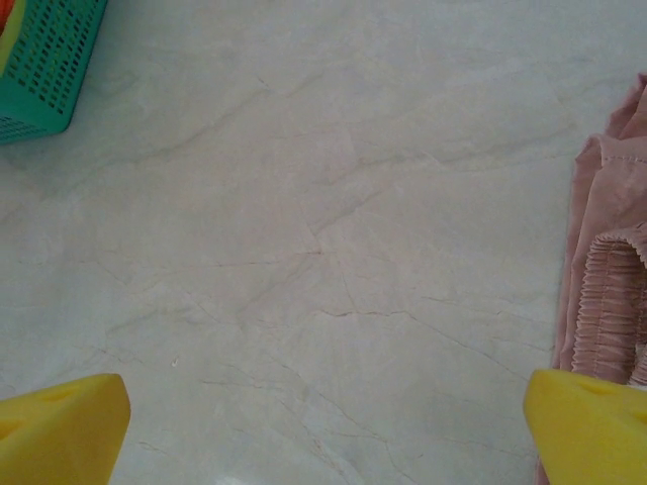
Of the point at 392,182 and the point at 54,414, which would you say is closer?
the point at 54,414

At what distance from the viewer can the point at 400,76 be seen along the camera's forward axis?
1.105 feet

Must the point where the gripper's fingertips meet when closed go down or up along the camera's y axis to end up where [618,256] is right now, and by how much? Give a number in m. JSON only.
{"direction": "up", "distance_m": 0.028}

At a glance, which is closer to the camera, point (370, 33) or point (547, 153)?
point (547, 153)

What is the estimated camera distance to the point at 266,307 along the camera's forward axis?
32.4 centimetres

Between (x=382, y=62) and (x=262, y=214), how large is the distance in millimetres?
171

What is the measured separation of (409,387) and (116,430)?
210 millimetres

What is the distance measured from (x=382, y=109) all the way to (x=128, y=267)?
289 mm

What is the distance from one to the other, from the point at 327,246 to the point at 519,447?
184 millimetres

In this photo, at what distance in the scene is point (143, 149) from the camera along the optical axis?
0.444 m

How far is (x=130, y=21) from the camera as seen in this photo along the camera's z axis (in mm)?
533

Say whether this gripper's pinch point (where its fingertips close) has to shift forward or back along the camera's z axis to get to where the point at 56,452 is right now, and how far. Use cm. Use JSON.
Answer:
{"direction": "back", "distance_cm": 2.2}

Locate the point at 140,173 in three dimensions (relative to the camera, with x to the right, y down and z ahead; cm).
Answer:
(-19.6, -7.8, 43.4)

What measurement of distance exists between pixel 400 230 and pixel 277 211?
111 millimetres

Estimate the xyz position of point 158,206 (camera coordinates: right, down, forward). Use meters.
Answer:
(-0.165, -0.038, 0.408)

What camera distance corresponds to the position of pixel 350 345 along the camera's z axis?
0.287 metres

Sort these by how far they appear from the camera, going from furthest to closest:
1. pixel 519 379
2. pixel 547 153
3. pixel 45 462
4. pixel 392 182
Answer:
pixel 392 182, pixel 547 153, pixel 519 379, pixel 45 462

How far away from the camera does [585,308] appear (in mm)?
223

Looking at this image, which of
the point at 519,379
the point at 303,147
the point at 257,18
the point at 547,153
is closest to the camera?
the point at 519,379

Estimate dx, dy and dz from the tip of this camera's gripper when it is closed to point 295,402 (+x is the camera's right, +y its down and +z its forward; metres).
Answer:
(-0.018, 0.081, 0.198)

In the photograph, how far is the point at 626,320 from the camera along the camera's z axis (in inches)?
8.39

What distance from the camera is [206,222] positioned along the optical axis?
1.230 feet

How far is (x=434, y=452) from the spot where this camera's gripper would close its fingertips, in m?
0.194

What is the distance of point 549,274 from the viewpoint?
25.0cm

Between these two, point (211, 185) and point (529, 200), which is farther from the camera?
point (211, 185)

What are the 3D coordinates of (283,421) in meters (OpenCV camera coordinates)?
(-0.026, 0.130, 0.290)

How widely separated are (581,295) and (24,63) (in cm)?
58.1
